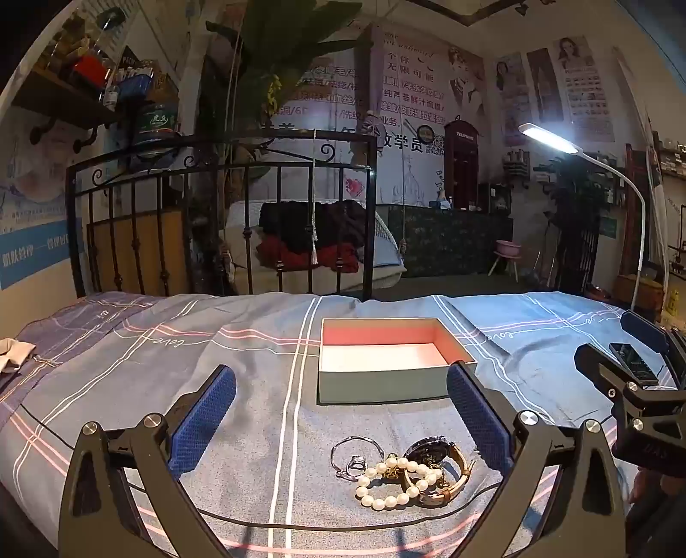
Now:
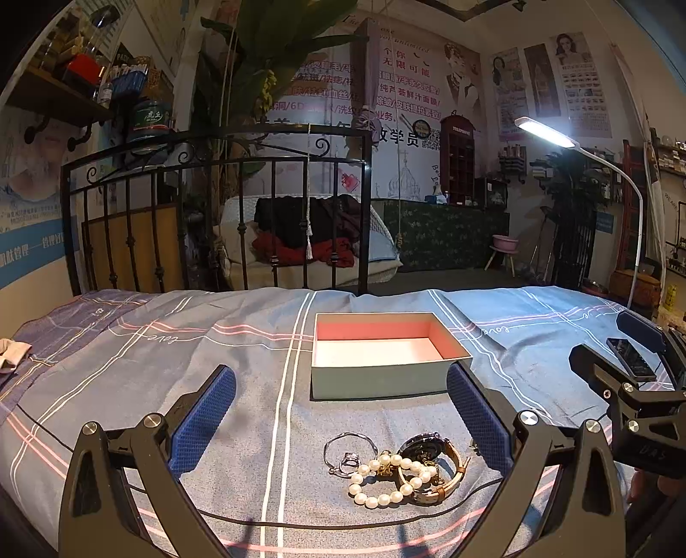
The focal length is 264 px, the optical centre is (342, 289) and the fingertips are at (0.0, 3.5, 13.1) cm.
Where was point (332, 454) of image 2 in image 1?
[339, 457]
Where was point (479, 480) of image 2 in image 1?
[484, 483]
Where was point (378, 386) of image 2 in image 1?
[384, 391]
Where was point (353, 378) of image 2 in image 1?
[360, 383]
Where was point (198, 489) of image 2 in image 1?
[205, 491]
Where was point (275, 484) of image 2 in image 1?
[283, 487]
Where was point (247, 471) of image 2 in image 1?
[255, 474]
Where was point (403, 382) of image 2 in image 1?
[409, 387]
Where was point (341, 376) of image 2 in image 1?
[348, 380]
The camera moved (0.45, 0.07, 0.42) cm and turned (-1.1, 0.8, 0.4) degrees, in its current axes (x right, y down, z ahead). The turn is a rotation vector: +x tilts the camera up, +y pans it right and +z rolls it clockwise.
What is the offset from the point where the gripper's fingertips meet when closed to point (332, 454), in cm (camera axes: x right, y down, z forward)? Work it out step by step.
Same point in image 1: (339, 457)
Lens distortion: too large to triangulate
Estimated depth ≈ 20.7 cm
Right of the camera ≈ -0.9 cm
Down from the camera ≈ 15.0 cm
Offset = (right, down, depth) - fingertips = (-0.9, 15.0, 20.7) - (0.0, 3.5, 13.1) = (-0.9, 11.5, 7.6) cm
Between the fingers? no
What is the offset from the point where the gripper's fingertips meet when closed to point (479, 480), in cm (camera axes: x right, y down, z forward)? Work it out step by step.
Same point in image 1: (484, 483)
Lens distortion: too large to triangulate
Estimated depth ≈ 15.6 cm
Right of the camera ≈ 11.6 cm
Down from the camera ≈ 16.2 cm
Offset = (right, down, depth) - fingertips = (11.6, 16.2, 15.6) - (0.0, 3.5, 13.1) = (11.6, 12.7, 2.5) cm
Between the fingers? no
